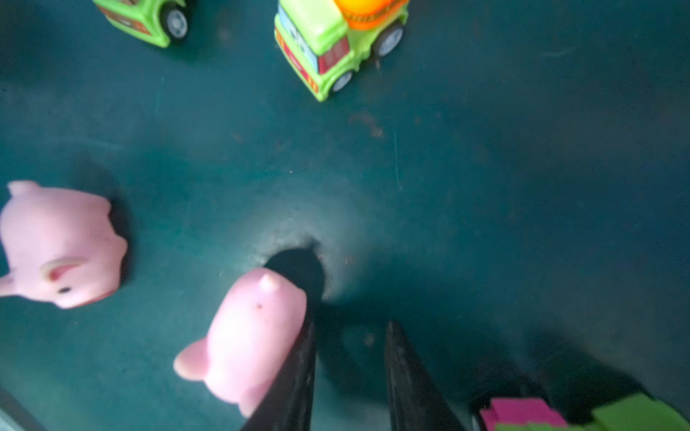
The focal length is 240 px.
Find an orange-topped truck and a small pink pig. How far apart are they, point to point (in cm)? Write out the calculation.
Orange-topped truck: at (329, 33), depth: about 7.4 cm
Small pink pig: at (235, 360), depth: about 7.8 cm
Difference across the image: about 10.0 cm
Depth difference = 7.8 - 7.4 = 0.4 cm
Total distance = sqrt(difference across the image^2 + depth difference^2) = sqrt(10.0^2 + 0.4^2) = 10.0 cm
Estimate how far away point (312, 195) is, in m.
0.10
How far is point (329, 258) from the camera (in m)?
0.10
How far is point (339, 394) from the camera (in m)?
0.10
